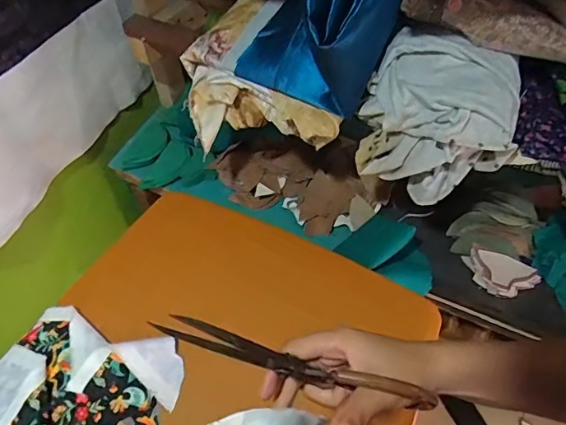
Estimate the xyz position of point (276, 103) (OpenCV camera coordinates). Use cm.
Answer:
(-0.8, -14.9, 63.2)

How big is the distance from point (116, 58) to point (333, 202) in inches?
20.13

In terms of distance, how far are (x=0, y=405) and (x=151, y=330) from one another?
8.08 inches

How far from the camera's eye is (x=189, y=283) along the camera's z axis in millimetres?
700

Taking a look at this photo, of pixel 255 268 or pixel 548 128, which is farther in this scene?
pixel 255 268

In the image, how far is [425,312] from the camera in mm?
636

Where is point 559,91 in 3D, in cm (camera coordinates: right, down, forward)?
(34.3, -15.1, 57.0)

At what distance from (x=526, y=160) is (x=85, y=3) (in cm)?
71.8

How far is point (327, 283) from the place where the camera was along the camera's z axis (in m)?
0.67

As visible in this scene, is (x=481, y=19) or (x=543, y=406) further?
(x=481, y=19)

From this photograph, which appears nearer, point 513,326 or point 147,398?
point 147,398

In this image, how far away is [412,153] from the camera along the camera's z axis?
593mm

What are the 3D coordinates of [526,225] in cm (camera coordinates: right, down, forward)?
(39.7, 2.0, 75.7)

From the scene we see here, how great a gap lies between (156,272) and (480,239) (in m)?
0.53

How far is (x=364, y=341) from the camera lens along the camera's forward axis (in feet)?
1.11

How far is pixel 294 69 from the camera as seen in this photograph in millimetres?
605

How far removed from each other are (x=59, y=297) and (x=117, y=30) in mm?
587

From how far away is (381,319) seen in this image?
660mm

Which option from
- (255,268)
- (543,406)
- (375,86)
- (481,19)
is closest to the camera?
(543,406)

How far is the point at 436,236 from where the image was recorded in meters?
0.82

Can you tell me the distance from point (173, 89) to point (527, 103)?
665mm

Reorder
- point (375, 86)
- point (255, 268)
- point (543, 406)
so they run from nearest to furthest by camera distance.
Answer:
point (543, 406) < point (375, 86) < point (255, 268)

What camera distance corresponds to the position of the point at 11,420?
55.7cm
